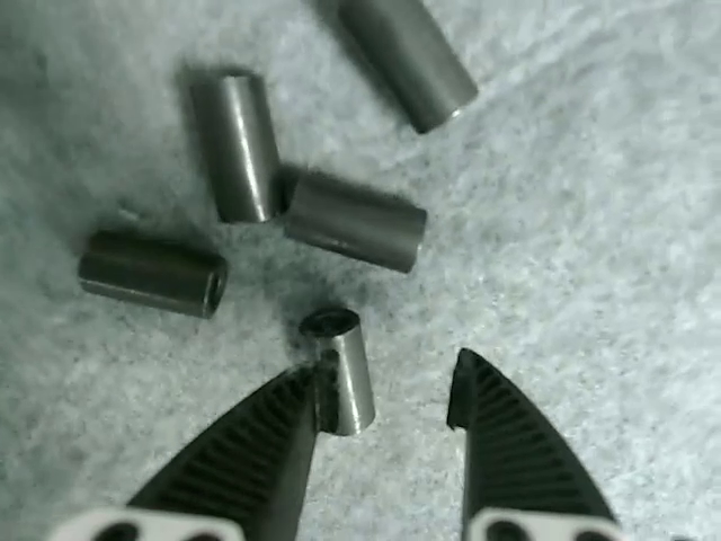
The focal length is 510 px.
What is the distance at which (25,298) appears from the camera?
151mm

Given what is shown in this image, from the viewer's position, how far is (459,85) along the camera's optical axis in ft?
0.37

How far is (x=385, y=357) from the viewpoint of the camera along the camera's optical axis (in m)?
0.15

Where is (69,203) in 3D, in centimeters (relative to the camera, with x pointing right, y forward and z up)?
(-8.3, 14.0, 1.9)

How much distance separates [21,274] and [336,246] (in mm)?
95

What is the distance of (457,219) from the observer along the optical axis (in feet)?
0.45

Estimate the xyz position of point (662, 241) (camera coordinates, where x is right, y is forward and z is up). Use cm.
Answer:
(7.7, 13.6, 0.8)

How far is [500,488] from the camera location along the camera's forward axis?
0.274 ft

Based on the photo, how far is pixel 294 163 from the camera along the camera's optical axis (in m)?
0.13

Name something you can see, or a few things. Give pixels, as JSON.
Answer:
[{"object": "sleeve", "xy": [346, 377]}]

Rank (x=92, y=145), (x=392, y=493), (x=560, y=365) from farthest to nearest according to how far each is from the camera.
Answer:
(x=392, y=493)
(x=560, y=365)
(x=92, y=145)

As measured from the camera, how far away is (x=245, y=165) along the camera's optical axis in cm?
11.9

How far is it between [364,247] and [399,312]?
30 millimetres

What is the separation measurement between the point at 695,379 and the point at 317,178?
12.8cm

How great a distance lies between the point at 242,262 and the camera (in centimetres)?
14.4

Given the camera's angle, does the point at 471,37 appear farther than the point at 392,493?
No

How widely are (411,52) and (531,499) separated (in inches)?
3.54

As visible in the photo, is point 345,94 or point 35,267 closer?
point 345,94
